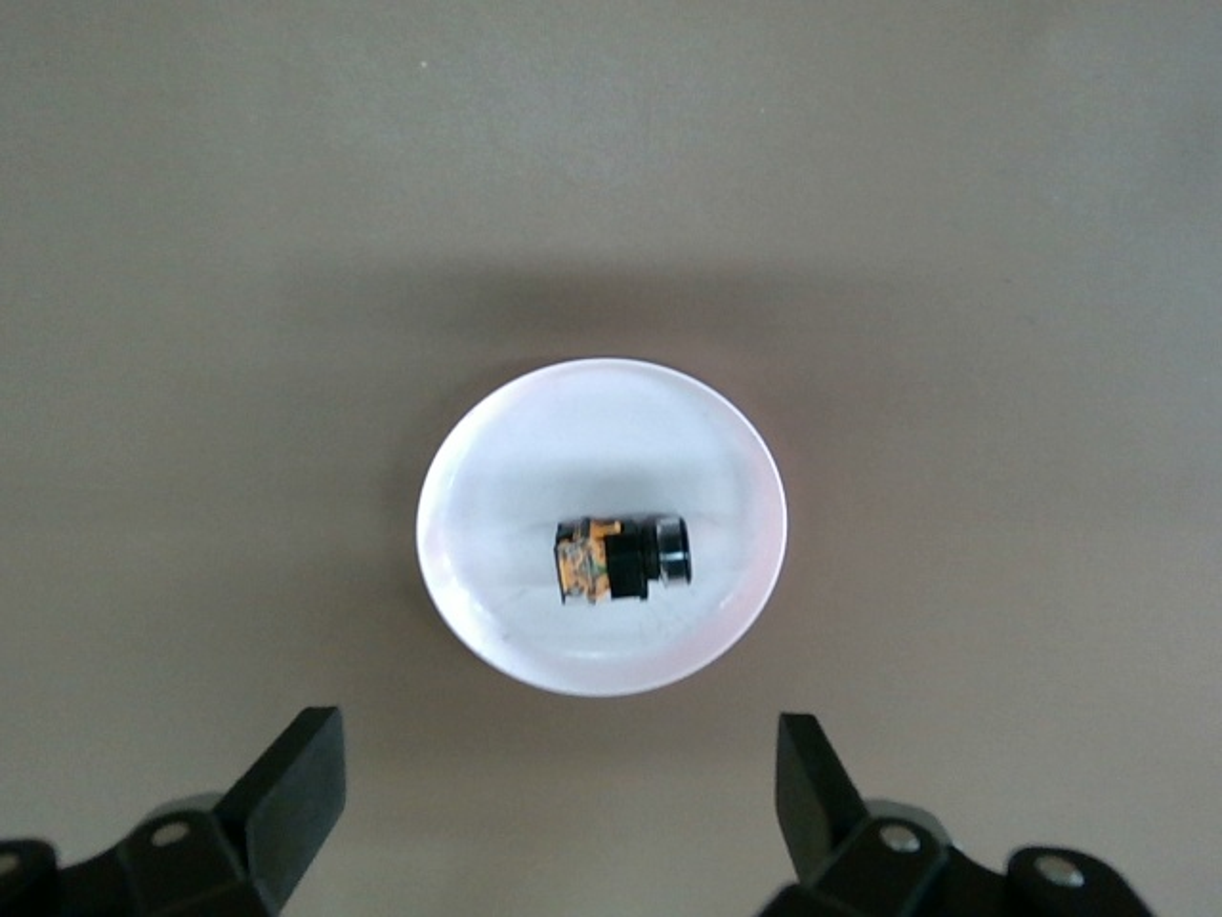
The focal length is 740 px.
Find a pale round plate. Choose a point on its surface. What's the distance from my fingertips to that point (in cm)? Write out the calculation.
Where the fingertips would meet: at (566, 731), depth ≈ 16.4 cm
Pale round plate: at (583, 438), depth ≈ 37.1 cm
Forward = object depth - fingertip depth = 37.1 - 16.4 = 20.7 cm
Right of the fingertips ≈ -0.5 cm
Down from the fingertips ≈ -7.1 cm
Straight-line distance = sqrt(forward^2 + right^2 + down^2) = sqrt(20.7^2 + (-0.5)^2 + (-7.1)^2) = 21.9 cm
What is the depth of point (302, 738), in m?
0.133
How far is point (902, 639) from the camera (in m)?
0.422
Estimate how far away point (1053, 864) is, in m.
0.096
